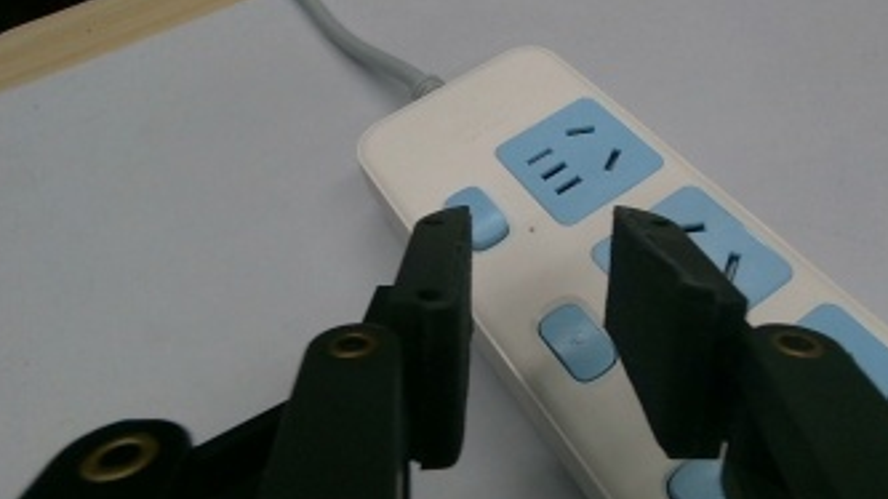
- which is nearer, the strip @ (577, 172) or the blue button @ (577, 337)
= blue button
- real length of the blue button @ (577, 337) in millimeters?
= 18
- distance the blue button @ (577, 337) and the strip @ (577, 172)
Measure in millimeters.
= 47
